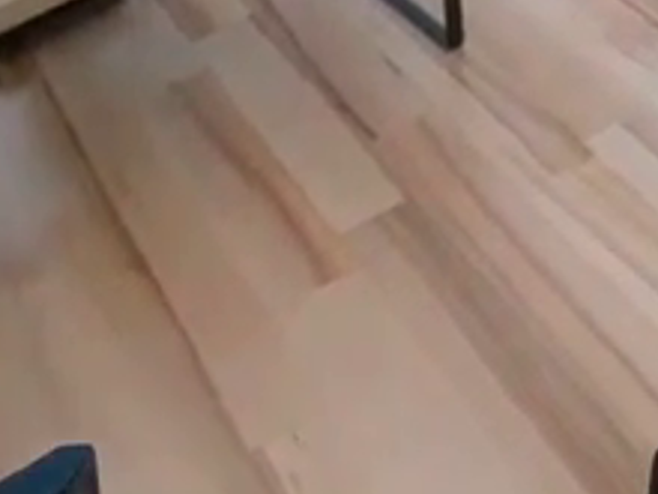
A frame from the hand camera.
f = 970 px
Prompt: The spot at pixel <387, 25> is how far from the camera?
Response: ~622 mm.

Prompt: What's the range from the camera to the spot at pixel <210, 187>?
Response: ~551 mm.

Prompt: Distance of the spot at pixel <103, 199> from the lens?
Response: ~559 mm.

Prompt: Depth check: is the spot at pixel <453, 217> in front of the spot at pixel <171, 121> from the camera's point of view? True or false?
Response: True.

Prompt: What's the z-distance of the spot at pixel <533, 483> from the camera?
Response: ~400 mm.

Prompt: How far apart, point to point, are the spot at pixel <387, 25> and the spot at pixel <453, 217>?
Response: ~171 mm.

